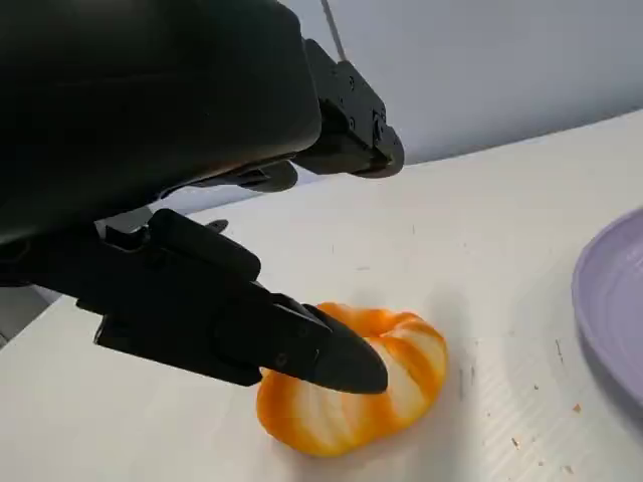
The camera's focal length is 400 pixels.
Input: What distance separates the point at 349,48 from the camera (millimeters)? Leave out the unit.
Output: 439
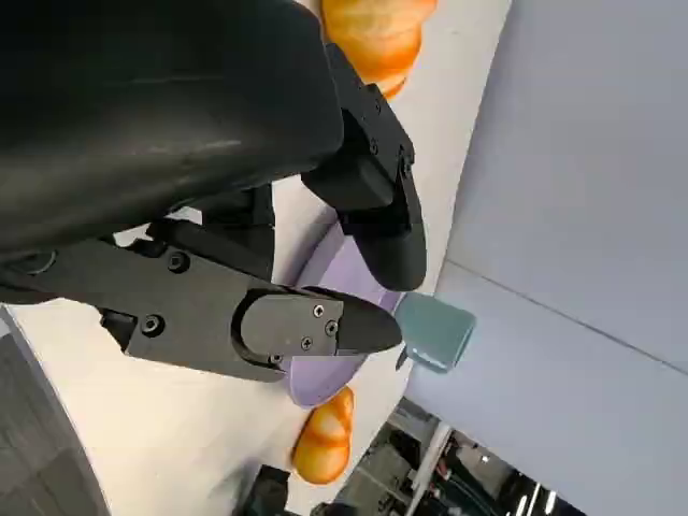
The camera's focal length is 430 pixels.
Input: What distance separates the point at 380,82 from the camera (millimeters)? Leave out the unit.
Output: 229
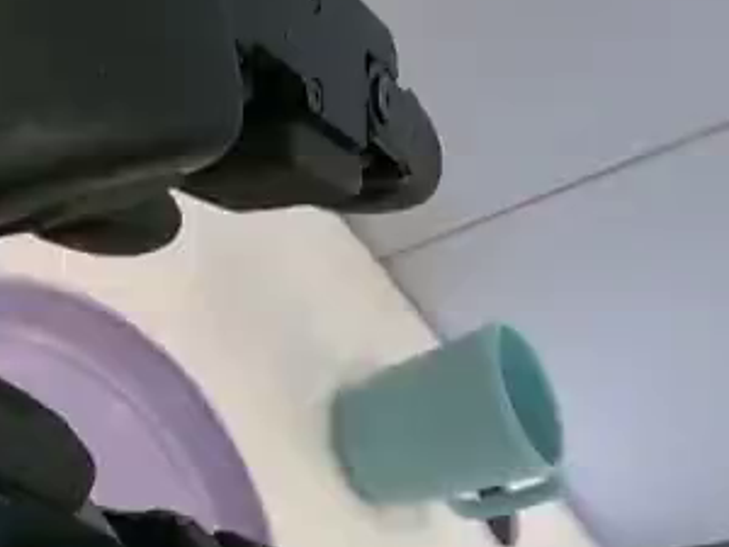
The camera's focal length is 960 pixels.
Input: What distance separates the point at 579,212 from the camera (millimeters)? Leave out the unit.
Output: 579
